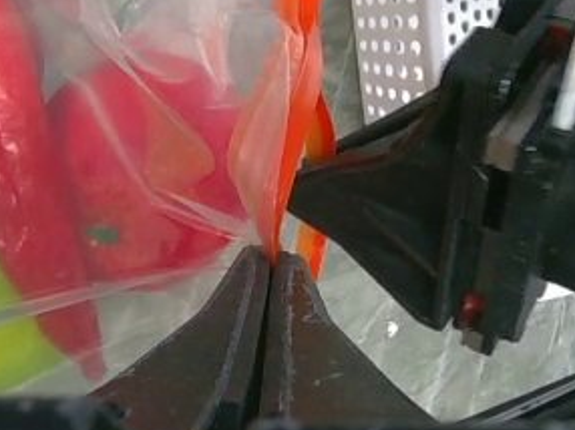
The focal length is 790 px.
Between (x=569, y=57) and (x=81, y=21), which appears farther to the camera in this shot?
(x=81, y=21)

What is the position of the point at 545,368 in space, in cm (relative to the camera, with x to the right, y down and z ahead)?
(17.6, 10.4, 53.5)

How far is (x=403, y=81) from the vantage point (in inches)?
14.12

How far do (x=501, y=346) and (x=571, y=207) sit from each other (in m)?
0.33

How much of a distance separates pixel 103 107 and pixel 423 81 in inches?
5.67

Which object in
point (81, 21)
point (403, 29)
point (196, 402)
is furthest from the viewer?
point (403, 29)

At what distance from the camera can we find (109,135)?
25.2cm

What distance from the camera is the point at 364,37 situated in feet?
1.27

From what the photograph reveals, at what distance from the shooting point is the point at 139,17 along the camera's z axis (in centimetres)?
33.9

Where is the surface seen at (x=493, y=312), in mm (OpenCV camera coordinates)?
(59, 28, 225)

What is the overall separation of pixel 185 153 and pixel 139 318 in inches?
5.56

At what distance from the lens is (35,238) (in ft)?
0.78

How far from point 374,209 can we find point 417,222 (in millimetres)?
15

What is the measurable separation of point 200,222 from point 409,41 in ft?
0.50

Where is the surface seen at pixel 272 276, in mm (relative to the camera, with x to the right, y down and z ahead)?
(-2, 10, 131)

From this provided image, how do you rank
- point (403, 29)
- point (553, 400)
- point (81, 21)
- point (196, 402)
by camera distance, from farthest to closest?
point (553, 400) → point (403, 29) → point (81, 21) → point (196, 402)

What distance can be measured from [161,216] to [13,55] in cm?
6.5

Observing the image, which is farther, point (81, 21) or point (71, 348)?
point (81, 21)

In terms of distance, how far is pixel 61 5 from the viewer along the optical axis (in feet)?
1.04

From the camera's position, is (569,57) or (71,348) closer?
(569,57)

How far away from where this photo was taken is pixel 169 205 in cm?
24.5

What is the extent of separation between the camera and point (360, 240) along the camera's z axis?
10.22 inches

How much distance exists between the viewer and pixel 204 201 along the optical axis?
0.23 meters
